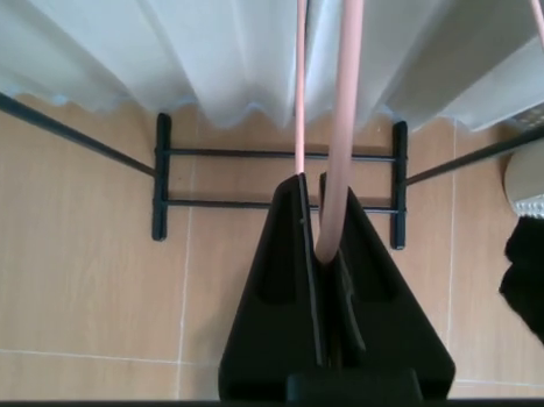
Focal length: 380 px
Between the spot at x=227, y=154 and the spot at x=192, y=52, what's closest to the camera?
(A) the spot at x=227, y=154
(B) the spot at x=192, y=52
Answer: B
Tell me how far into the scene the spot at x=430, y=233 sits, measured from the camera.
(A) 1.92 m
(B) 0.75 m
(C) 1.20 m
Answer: C
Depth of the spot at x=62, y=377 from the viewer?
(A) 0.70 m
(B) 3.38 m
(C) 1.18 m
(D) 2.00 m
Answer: C
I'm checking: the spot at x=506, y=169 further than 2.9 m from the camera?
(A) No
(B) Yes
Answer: A
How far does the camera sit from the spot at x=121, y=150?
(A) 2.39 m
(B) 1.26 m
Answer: B
